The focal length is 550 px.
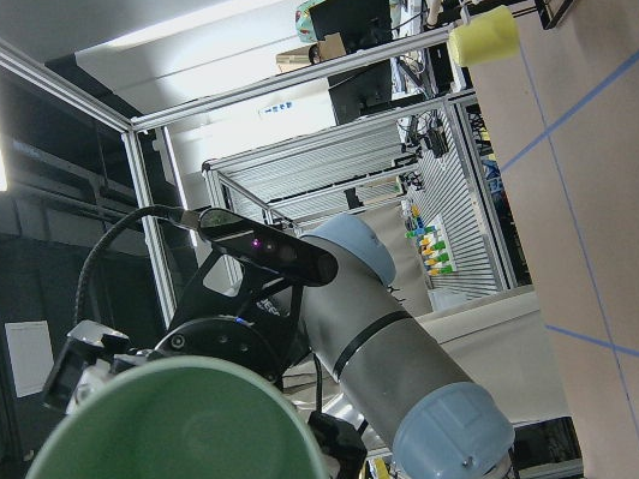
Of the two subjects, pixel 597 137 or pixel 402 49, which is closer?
pixel 597 137

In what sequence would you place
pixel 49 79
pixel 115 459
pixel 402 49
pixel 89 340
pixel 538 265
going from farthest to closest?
pixel 402 49 → pixel 538 265 → pixel 49 79 → pixel 89 340 → pixel 115 459

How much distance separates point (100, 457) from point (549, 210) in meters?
1.071

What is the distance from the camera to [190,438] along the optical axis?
0.836 feet

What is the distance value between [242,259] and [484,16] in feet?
2.089

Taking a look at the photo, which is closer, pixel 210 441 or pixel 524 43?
pixel 210 441

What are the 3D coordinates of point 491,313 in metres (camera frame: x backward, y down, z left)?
(-1.672, 0.223, -0.516)

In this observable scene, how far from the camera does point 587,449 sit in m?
1.287

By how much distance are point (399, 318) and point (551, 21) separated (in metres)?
0.644

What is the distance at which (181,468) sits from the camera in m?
0.254

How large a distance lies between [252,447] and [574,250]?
0.943 meters

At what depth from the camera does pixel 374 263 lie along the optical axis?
47.9 cm

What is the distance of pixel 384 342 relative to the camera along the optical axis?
410 millimetres

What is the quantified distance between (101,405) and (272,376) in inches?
6.18

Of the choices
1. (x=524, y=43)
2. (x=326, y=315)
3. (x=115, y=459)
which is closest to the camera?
(x=115, y=459)

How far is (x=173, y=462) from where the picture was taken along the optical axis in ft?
0.829

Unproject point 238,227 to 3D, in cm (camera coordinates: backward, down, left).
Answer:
(-36.3, -0.8, 5.3)

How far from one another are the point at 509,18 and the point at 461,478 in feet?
2.230

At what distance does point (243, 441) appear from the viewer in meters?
0.254

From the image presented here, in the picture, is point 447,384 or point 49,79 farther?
point 49,79

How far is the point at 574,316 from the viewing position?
44.84 inches

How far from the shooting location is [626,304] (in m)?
0.887

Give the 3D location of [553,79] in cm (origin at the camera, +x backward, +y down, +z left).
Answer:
(-92.9, -26.6, -38.9)
